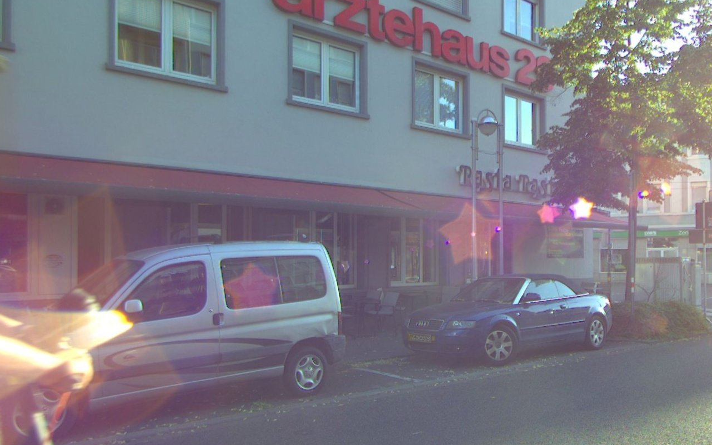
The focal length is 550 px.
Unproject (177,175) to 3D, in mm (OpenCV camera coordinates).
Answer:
(-2945, -736, 9317)

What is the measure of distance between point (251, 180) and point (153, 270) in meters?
4.93

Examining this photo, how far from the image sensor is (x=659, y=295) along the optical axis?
12.2 meters

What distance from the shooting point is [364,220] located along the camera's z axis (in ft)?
41.1

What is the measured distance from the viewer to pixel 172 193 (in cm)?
818

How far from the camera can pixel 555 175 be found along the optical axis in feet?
44.0

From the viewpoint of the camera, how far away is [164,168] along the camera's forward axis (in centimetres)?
982

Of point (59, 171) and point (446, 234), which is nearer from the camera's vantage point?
point (59, 171)

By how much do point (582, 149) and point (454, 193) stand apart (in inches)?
129

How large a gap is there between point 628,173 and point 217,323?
9.38 meters

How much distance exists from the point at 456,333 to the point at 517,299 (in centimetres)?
137

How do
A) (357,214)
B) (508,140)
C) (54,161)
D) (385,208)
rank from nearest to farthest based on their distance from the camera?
(54,161)
(385,208)
(357,214)
(508,140)

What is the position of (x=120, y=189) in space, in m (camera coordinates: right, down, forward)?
(-3.22, -0.42, 7.76)

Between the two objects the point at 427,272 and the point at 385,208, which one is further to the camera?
the point at 427,272

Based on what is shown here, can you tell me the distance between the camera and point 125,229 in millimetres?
9623

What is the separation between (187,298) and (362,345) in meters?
4.49

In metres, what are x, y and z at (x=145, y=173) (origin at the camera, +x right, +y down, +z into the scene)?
(-3.41, -0.76, 9.17)

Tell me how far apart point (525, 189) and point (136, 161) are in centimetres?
1073

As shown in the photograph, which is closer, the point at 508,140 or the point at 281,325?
the point at 281,325

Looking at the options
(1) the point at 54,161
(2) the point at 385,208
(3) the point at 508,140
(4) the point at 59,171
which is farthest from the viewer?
(3) the point at 508,140

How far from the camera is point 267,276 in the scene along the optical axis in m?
6.34

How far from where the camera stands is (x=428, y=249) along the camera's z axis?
46.2 ft

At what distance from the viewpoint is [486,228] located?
15216mm
